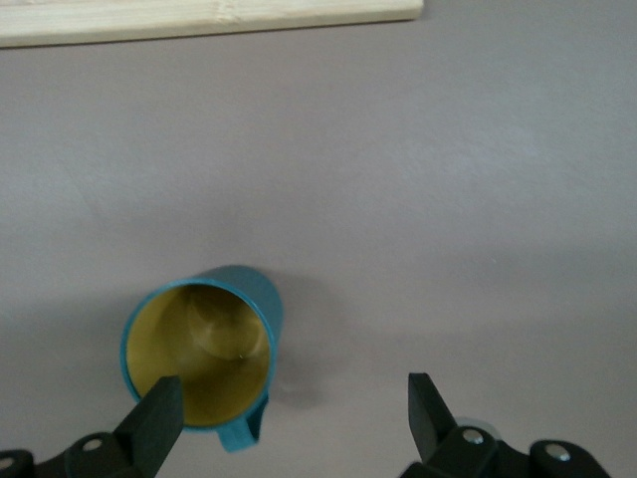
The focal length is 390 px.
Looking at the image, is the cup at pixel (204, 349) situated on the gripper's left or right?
left
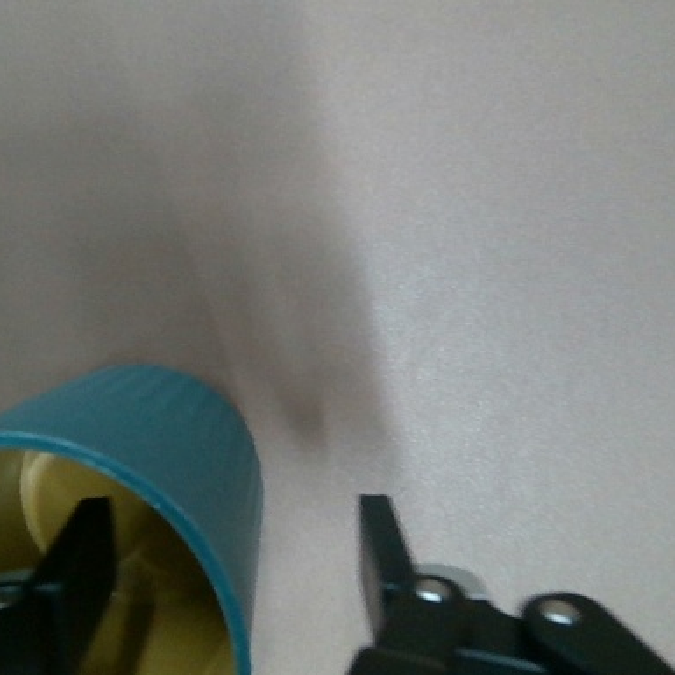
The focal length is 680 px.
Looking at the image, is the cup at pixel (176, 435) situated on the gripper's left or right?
left
